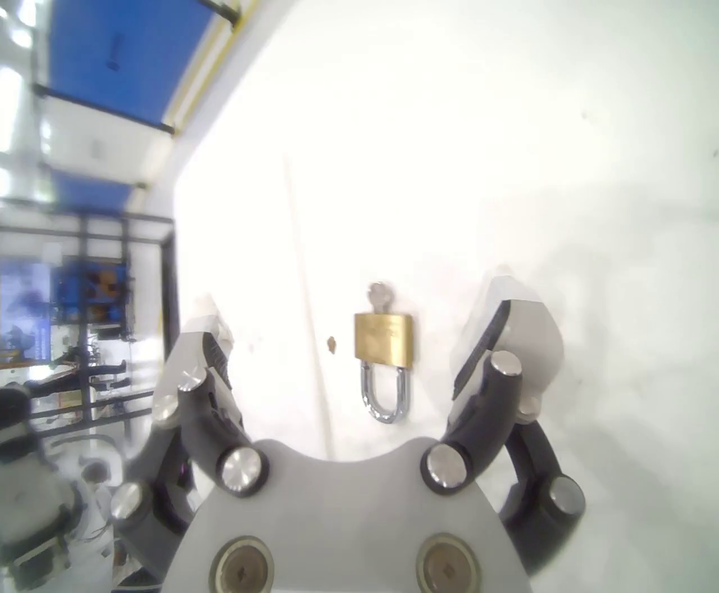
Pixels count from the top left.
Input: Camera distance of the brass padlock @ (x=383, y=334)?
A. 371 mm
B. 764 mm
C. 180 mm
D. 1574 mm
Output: C
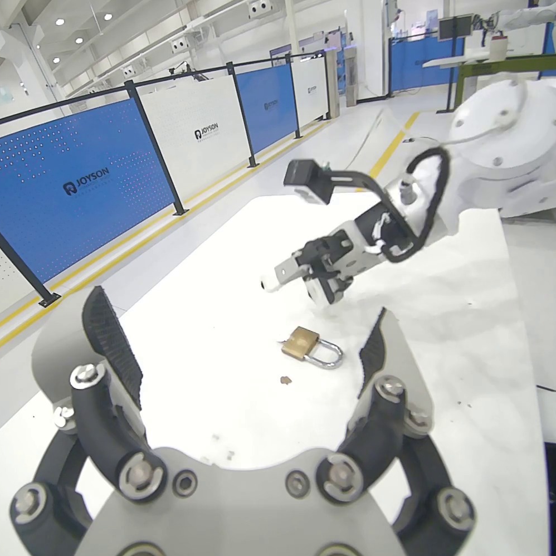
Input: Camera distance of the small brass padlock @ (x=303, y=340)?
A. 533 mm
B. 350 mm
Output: B
